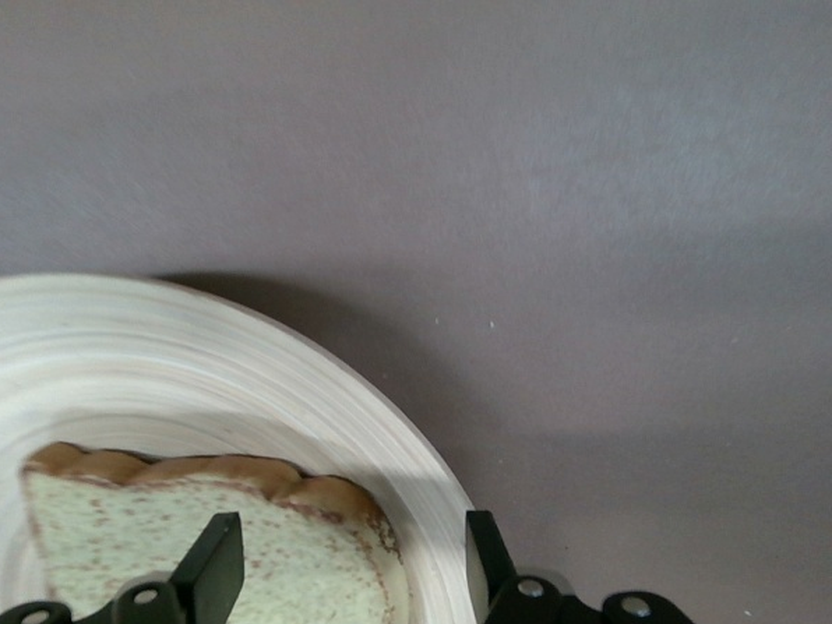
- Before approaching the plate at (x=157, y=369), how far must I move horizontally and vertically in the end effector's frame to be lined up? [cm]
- Left: 6.8 centimeters and up: 4.6 centimeters
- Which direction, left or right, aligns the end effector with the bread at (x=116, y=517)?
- Left
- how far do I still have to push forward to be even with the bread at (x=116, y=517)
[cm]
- 3.7 centimeters
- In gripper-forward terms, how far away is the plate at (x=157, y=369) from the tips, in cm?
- 2.6 centimeters
